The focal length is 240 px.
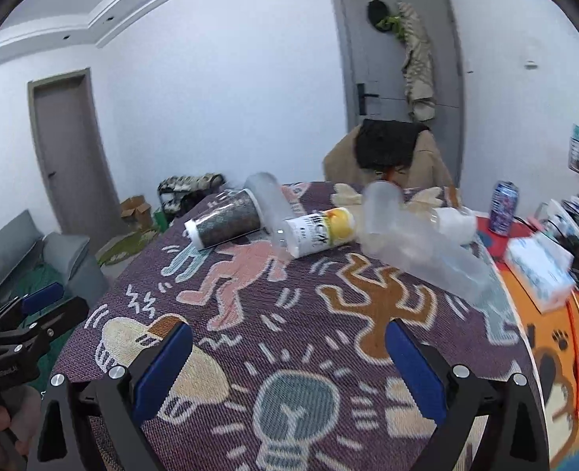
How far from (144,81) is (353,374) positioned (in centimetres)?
258.4

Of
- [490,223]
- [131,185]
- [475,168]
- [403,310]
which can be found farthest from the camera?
[131,185]

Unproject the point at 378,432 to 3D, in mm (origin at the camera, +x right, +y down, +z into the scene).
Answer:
(80, 172, 152)

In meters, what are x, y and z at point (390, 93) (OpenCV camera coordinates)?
(0.699, -1.002, 1.381)

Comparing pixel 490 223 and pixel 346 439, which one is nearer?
pixel 346 439

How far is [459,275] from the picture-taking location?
269 mm

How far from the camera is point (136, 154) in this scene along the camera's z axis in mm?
2074

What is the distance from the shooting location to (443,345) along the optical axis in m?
0.217

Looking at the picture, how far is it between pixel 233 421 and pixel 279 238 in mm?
268

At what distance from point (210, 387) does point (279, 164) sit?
1806mm

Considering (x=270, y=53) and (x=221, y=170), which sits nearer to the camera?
(x=270, y=53)

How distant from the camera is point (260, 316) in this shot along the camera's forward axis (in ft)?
0.973

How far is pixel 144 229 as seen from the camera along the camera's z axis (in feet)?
7.855

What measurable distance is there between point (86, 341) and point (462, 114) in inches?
84.45

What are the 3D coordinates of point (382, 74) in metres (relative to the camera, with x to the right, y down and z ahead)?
(0.640, -1.125, 1.326)

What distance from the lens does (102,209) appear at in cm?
216.1

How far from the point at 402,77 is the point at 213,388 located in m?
1.876

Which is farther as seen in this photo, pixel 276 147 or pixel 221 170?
pixel 221 170

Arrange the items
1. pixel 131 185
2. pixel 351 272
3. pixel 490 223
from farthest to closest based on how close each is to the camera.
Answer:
1. pixel 131 185
2. pixel 490 223
3. pixel 351 272

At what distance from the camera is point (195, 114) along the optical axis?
1773 mm

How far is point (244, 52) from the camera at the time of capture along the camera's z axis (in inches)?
56.62

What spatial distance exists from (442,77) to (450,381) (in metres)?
1.923

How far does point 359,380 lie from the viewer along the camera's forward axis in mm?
204
